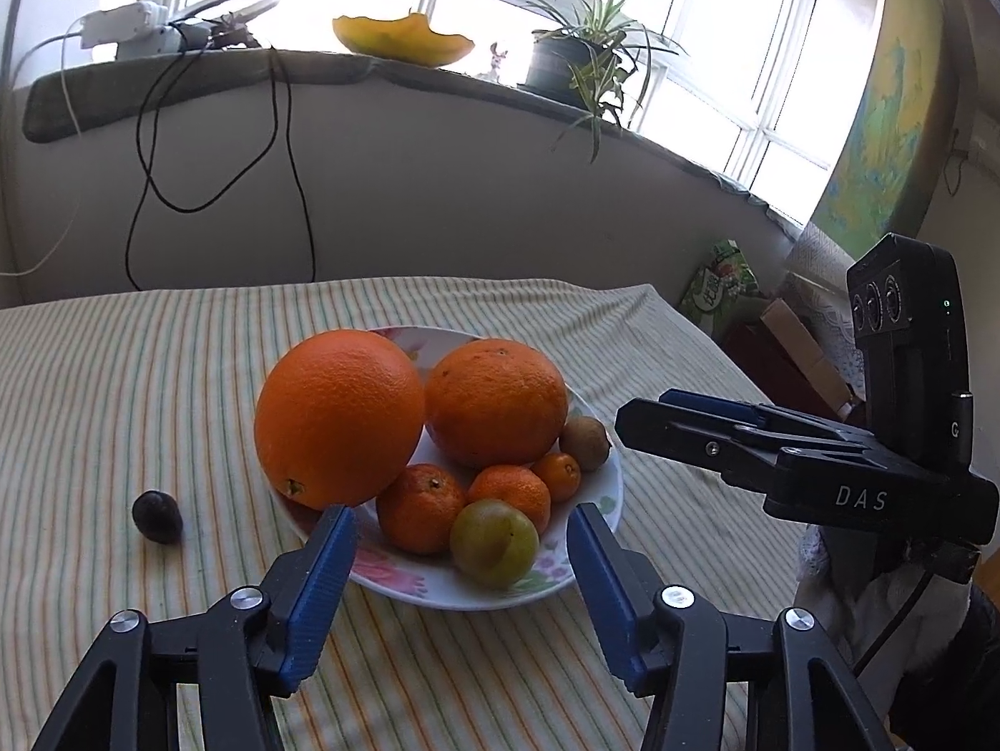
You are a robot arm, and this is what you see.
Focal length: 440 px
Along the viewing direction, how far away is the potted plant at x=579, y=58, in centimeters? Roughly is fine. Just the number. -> 43
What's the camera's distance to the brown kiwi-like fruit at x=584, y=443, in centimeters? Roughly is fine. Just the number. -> 21
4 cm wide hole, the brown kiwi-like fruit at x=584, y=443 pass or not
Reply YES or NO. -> YES
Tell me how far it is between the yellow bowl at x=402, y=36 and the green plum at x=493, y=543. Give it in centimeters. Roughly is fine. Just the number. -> 51
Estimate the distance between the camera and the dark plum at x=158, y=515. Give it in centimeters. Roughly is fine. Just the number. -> 15
